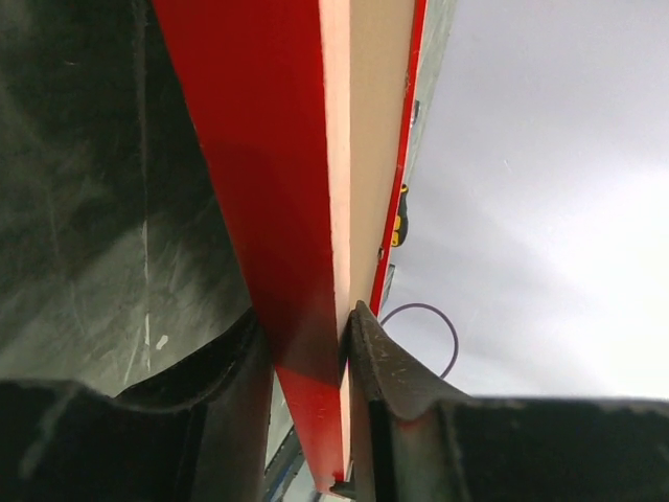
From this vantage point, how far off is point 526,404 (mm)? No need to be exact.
About 34 mm
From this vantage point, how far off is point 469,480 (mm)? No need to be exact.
About 31 mm
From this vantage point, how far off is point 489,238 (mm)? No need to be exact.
About 769 mm
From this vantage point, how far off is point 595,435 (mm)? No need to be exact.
About 33 mm
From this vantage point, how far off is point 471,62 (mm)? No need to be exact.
About 675 mm
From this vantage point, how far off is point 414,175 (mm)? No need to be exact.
About 774 mm
